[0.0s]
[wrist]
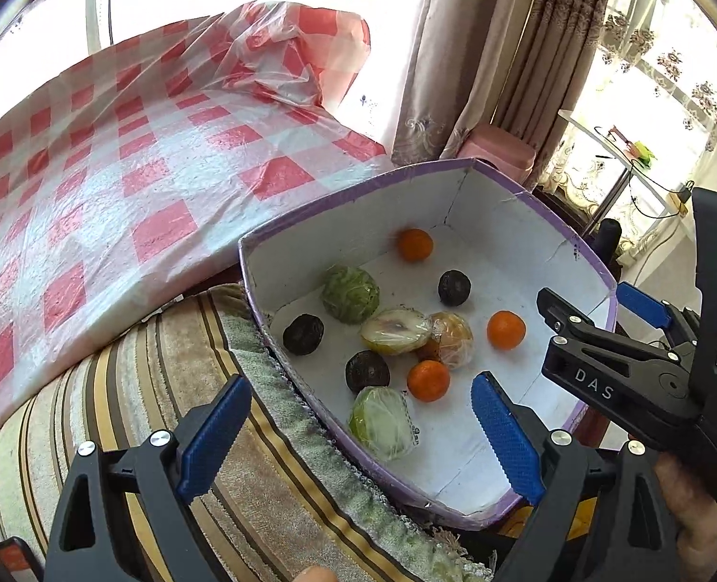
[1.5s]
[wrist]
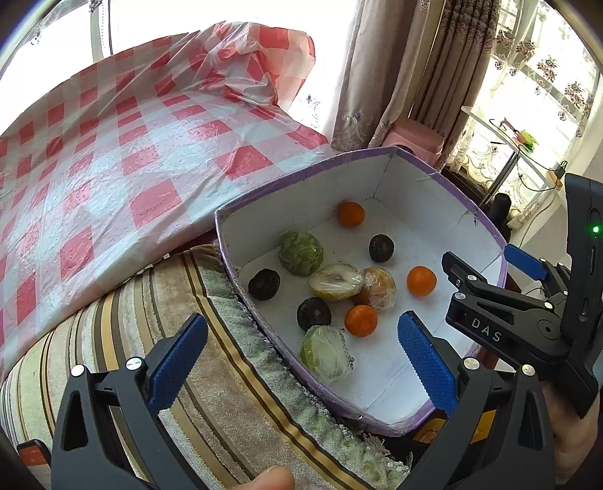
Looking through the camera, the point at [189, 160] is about 251 millimetres away.
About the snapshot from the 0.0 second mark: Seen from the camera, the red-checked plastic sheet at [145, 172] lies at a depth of 249 millimetres.
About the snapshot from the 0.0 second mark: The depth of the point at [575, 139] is 1135 millimetres.
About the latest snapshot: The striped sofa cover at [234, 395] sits 119 millimetres from the camera.
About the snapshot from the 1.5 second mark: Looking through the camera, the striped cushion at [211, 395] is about 113 millimetres away.
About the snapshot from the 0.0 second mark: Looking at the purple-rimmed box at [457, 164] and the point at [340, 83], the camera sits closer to the purple-rimmed box at [457, 164].
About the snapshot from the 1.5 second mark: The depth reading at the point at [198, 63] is 368 millimetres.
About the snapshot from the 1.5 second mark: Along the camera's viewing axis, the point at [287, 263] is 299 millimetres out.
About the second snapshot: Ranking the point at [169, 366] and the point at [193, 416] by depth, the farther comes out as the point at [193, 416].
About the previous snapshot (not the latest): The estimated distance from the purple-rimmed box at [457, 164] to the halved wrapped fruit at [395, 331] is 211 millimetres.
